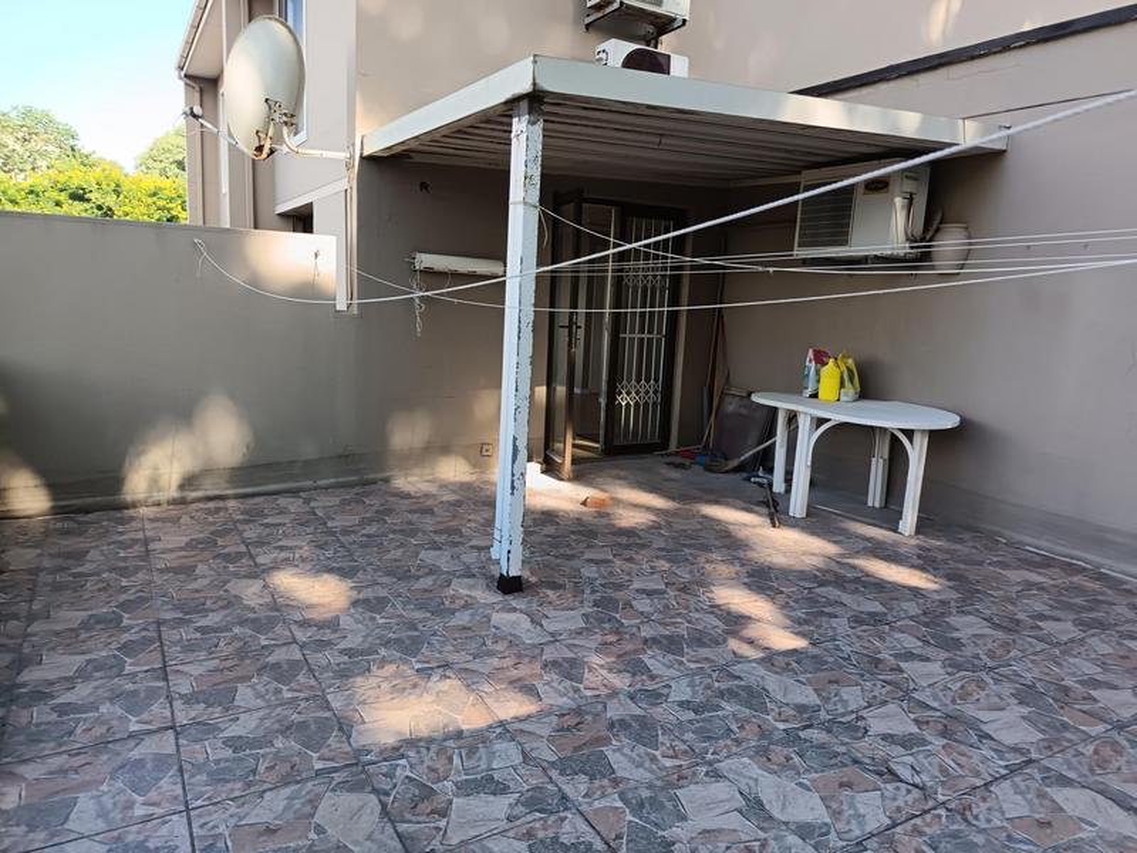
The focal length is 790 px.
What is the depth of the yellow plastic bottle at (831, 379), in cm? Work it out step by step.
Edge pixels: (831, 356), (829, 401)
Real size ~ 30.2 cm
Size in pixels = sqrt((831 - 829)**2 + (401 - 356)**2) = 45 px
Distance = focal length * real size / size in pixels = 790 * 30.2 / 45 = 530.2 cm
